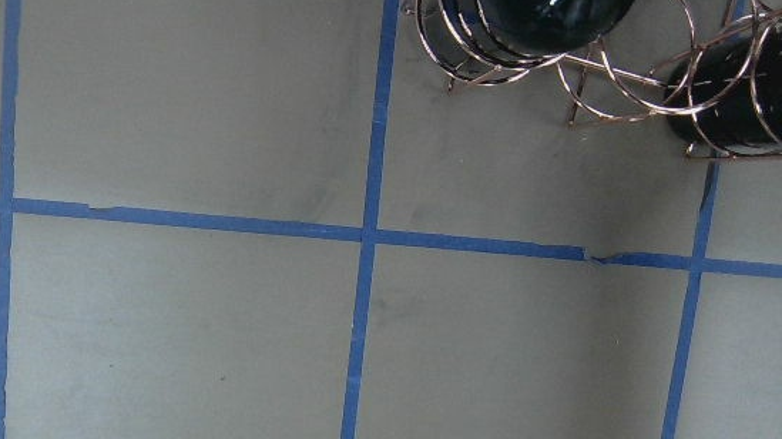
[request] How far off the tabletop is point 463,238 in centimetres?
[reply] 0.0
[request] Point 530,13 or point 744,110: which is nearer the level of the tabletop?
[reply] point 744,110
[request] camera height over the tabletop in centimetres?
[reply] 45.0
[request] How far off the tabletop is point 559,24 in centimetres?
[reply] 16.3
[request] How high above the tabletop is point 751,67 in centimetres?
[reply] 10.4
